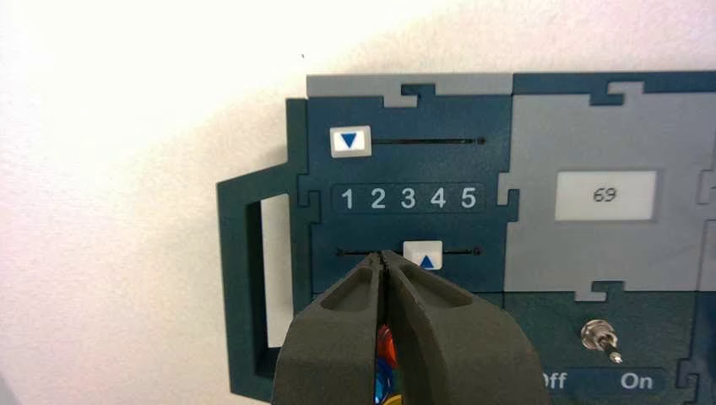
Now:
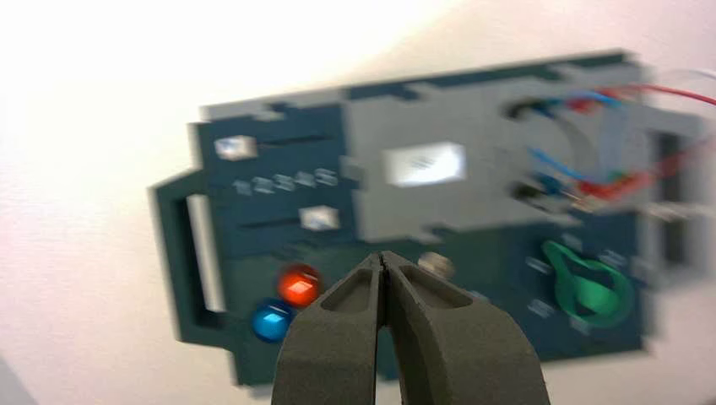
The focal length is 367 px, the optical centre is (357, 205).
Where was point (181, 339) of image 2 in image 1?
[232, 390]
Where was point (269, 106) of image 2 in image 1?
[408, 88]
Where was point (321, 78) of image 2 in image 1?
[436, 53]
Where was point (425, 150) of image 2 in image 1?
[616, 178]
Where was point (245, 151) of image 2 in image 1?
[363, 148]
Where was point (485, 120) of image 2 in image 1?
[710, 146]
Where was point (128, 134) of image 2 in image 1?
[172, 95]
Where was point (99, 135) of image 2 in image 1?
[133, 92]
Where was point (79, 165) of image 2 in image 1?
[104, 128]
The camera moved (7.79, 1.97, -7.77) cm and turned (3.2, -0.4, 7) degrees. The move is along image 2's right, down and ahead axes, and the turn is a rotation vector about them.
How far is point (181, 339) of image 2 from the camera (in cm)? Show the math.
Same point in image 1: (232, 390)
Lens distortion: small
Corrected for the turn = (232, 390) rotated by (-3.2, 0.4, -7) degrees = (256, 430)
Parallax in y = 430 - 339 = 91 px
Pixels from centre = 430 - 205 = 225 px
Depth = (focal length * move down - pixels from centre * move ahead) / parallax = (367 * 1.97 - 225 * (-7.77)) / 91 = (722.99 - (-1748.25)) / 91 = 2471.24 / 91 = 27.2 cm
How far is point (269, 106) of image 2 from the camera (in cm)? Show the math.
Same point in image 1: (408, 88)
Lens distortion: small
Corrected for the turn = (408, 88) rotated by (-3.2, 0.4, -7) degrees = (397, 105)
Parallax in x = 397 - 269 = 128 px
Pixels from centre = 397 - 357 = 40 px
Depth = (focal length * move right - pixels from centre * move ahead) / parallax = (367 * 7.79 - 40 * (-7.77)) / 128 = (2858.93 - (-310.8)) / 128 = 3169.73 / 128 = 24.8 cm
